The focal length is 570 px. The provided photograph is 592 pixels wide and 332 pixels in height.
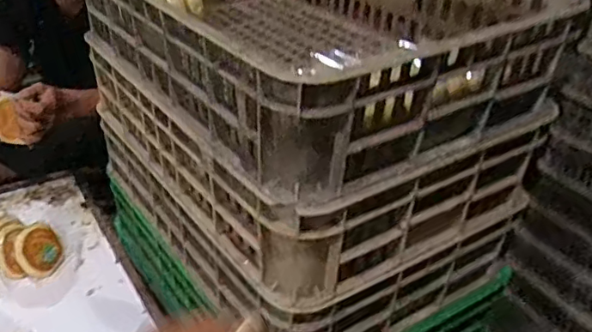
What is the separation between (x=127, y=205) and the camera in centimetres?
97.6

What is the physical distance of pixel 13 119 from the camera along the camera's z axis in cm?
96.6

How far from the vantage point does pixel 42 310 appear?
93.1cm

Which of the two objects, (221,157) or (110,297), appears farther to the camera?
(110,297)

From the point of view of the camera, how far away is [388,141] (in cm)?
56.0

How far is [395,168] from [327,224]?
90 millimetres

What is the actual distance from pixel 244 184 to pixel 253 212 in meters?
0.03

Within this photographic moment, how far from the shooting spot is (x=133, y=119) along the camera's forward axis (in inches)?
32.37

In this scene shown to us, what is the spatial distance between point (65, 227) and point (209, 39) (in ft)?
2.50

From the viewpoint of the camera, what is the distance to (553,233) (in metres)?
1.20

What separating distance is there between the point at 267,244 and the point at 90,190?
777 mm

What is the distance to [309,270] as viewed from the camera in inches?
23.90

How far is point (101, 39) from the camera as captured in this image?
83.5 centimetres

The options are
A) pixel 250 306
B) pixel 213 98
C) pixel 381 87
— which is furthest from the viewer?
pixel 250 306

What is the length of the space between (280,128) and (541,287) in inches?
36.56

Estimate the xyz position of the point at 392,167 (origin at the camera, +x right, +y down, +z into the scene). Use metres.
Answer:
(0.093, 0.001, 0.579)

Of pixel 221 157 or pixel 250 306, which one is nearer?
pixel 221 157

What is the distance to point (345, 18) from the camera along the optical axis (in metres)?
0.95

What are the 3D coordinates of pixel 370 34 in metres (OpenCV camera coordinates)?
(0.113, -0.206, 0.905)

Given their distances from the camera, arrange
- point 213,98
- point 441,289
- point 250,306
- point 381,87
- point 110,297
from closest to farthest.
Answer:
point 381,87
point 213,98
point 250,306
point 441,289
point 110,297

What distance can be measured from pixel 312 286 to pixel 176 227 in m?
0.27

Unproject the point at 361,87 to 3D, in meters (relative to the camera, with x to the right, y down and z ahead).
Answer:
(0.057, -0.072, 0.524)
